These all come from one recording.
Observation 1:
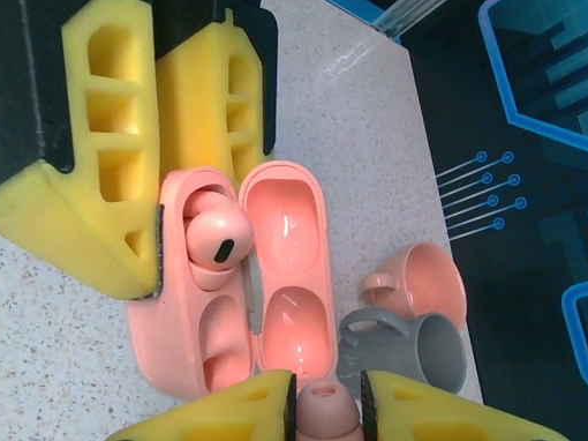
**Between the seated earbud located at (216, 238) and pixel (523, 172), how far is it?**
64.7 centimetres

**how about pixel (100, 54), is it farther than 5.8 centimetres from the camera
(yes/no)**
yes

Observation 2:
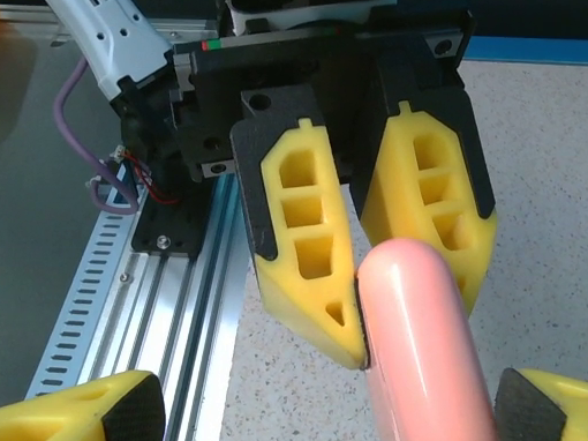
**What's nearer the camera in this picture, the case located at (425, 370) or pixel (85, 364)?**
the case located at (425, 370)

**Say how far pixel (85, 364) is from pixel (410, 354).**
39.2 centimetres

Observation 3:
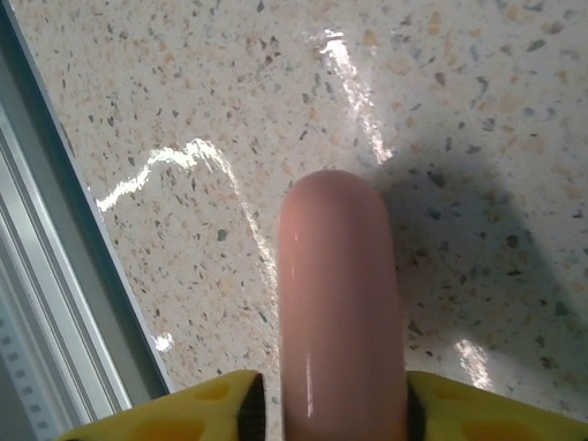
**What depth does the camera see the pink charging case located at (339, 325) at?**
7.1 centimetres

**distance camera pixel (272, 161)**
12.4 centimetres

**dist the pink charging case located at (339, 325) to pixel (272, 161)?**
6.4 centimetres

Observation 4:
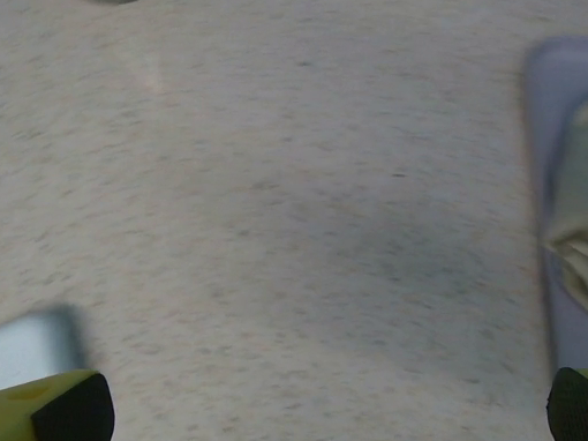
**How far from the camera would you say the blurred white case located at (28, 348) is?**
22.4 centimetres

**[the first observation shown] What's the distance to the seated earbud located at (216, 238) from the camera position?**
10.0 centimetres

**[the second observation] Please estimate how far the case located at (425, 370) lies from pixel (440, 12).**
11.1 centimetres

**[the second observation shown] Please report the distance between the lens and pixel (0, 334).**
43.3 centimetres

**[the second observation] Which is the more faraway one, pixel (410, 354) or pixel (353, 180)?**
pixel (353, 180)

